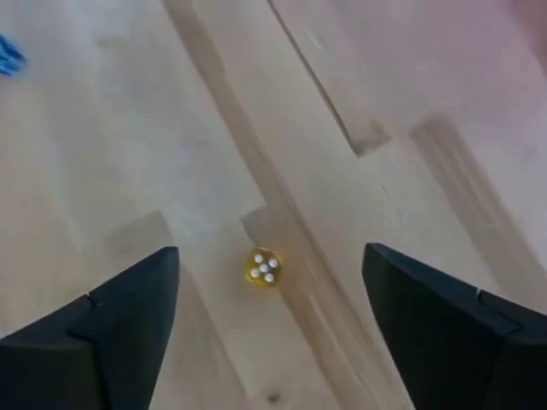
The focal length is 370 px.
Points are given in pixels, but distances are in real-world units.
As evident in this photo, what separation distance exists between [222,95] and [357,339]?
0.12 metres

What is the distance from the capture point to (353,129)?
0.545 ft

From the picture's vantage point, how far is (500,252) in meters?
0.16

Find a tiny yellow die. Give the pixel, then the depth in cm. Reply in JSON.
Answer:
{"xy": [264, 265], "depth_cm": 15.3}

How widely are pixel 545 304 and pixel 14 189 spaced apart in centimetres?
23.6

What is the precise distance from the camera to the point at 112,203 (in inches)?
6.48

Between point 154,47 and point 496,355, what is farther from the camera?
point 154,47

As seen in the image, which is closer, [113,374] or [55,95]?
[113,374]

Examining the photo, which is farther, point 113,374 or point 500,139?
point 500,139

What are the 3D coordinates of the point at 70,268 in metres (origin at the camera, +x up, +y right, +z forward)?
(-0.029, -0.092, 0.162)

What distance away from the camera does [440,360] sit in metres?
0.08

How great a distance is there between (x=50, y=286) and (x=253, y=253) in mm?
94

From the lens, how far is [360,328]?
157 mm

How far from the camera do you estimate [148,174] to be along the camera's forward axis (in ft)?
0.54

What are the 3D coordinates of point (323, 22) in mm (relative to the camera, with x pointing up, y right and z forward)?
(84, 22, 172)

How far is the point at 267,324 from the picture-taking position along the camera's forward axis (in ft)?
0.52

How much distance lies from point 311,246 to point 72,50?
148mm

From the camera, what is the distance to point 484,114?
0.17 metres
